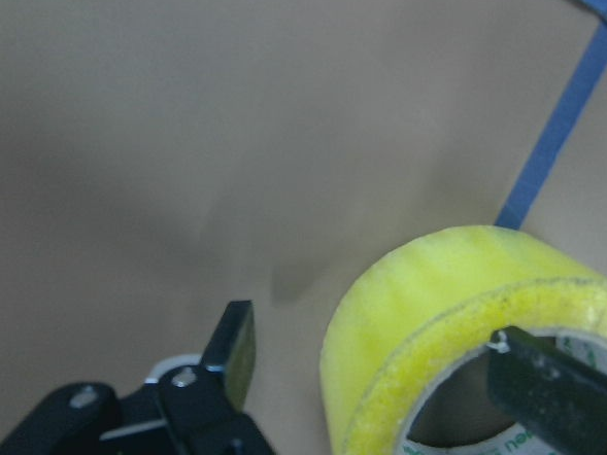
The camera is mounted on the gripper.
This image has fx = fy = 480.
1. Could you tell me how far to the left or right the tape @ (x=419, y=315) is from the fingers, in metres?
Just about 0.011 metres right.
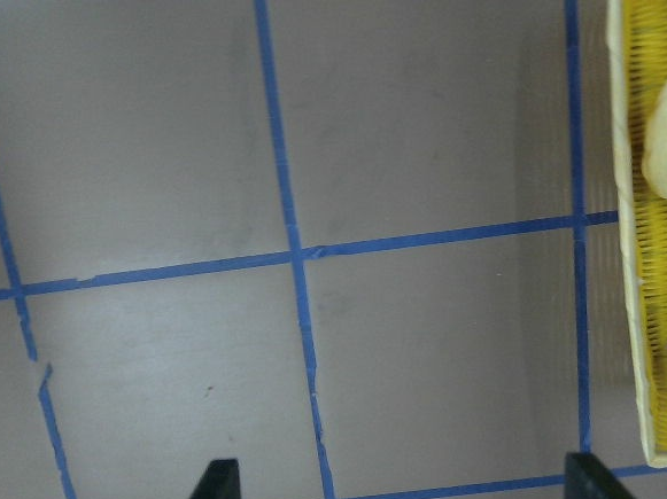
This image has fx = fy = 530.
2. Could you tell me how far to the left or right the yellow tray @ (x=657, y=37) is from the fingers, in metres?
Just about 0.214 metres right.
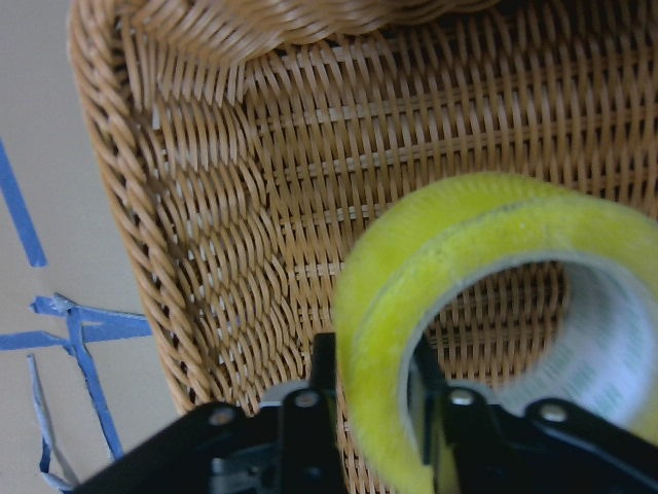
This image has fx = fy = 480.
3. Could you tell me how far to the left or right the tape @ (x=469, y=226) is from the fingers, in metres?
Just about 0.027 metres right.
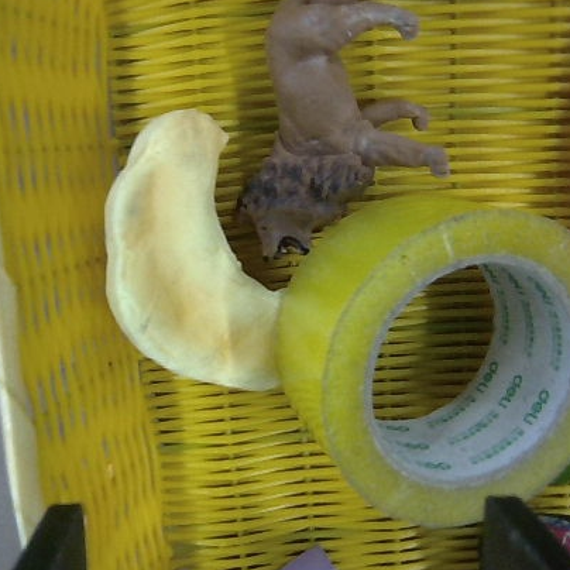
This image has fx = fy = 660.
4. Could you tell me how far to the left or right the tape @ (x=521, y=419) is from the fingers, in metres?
Just about 0.095 metres right.
